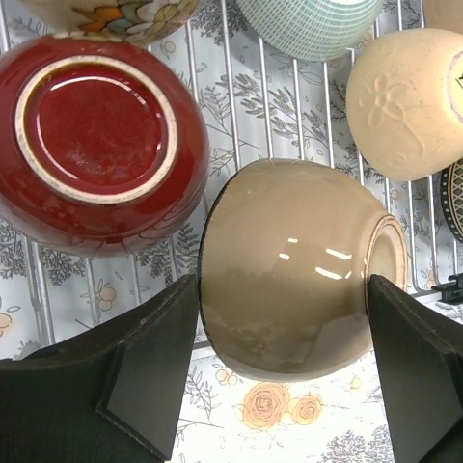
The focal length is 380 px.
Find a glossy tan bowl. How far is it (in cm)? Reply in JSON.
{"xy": [288, 251], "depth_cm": 13.7}
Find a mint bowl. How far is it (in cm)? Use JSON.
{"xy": [308, 21], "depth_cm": 22.9}
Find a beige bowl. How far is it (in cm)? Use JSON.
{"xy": [419, 101], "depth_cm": 23.8}
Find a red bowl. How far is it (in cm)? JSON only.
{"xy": [90, 144], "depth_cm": 15.1}
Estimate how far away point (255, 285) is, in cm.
13.6
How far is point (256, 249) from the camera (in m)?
0.14
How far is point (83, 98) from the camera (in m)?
0.15
